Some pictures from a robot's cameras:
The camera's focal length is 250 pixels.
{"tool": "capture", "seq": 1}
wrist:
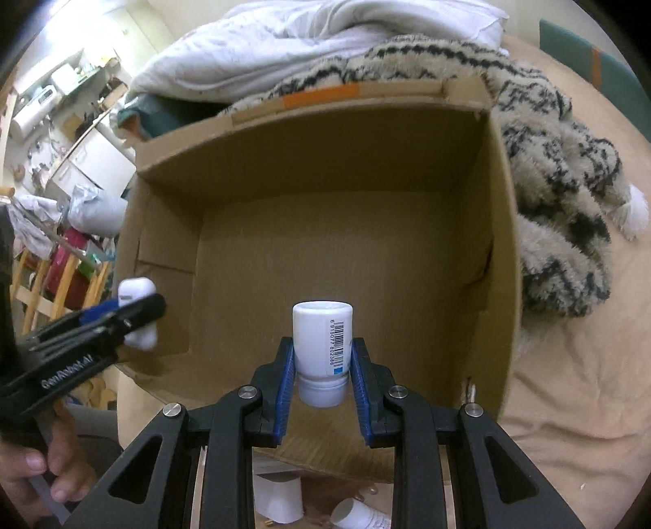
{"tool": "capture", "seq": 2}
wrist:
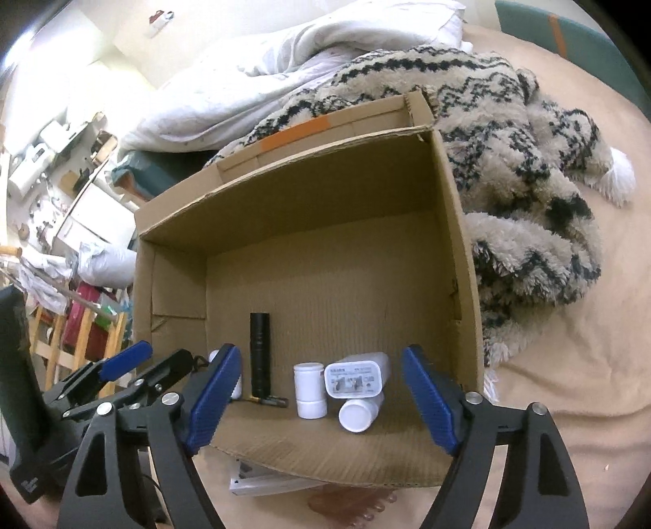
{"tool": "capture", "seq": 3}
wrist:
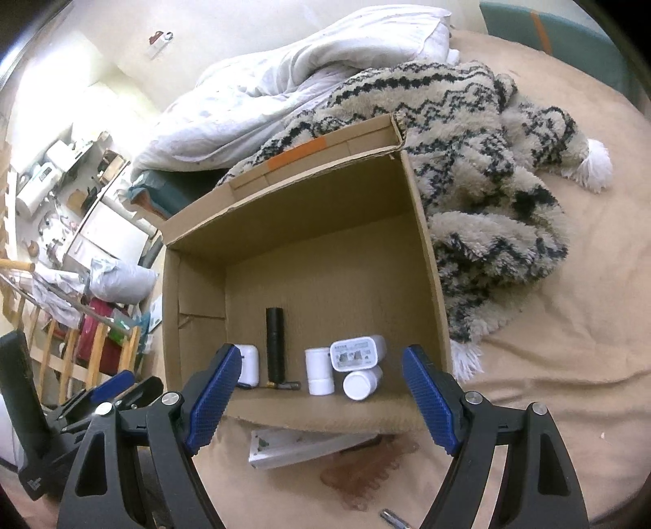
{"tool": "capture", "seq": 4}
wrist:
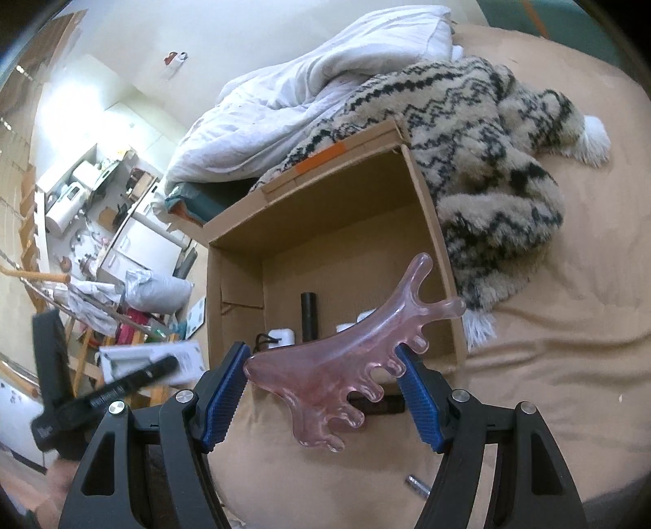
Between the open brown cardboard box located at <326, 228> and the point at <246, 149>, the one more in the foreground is the open brown cardboard box located at <326, 228>.
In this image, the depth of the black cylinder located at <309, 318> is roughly 316 millimetres.
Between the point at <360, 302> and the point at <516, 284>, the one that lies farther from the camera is the point at <360, 302>.
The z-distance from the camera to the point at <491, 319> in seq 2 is 164 millimetres.
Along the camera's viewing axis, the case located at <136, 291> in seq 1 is 145 millimetres out.
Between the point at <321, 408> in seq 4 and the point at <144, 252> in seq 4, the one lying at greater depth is the point at <144, 252> in seq 4.
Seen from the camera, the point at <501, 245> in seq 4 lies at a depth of 186 millimetres.
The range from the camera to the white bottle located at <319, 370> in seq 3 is 235 millimetres.
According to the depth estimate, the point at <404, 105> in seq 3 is 289 millimetres from the camera.
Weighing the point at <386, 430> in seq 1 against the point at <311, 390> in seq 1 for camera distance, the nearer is the point at <386, 430> in seq 1.
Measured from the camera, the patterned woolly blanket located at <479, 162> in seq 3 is 186 millimetres away.
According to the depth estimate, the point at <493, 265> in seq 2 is 144 millimetres from the camera.
